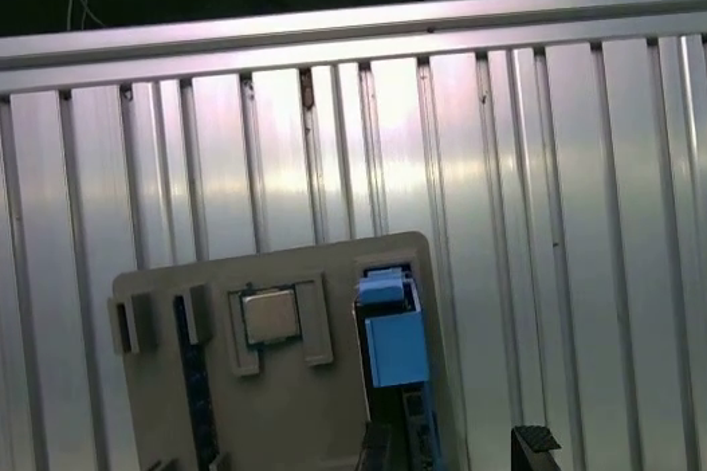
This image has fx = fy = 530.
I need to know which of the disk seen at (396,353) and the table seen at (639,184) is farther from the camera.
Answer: The table sits farther back.
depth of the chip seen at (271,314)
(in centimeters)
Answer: Estimated at 33.8 centimeters.
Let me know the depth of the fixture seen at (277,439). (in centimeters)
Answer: 34.8 centimeters, roughly.
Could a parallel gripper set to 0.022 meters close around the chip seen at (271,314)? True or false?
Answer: false
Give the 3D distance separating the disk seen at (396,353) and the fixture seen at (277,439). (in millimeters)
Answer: ~193 millimeters
